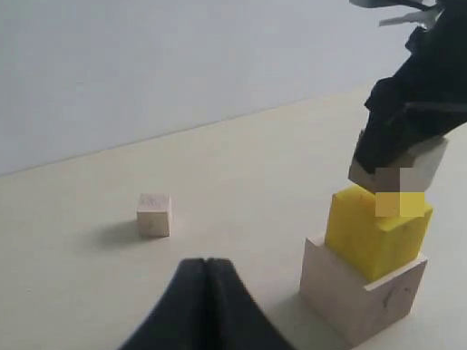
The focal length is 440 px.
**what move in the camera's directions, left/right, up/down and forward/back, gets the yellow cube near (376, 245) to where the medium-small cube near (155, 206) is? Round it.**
8 inches left; 1 inch up; 7 inches forward.

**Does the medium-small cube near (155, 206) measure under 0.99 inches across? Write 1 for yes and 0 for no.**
0

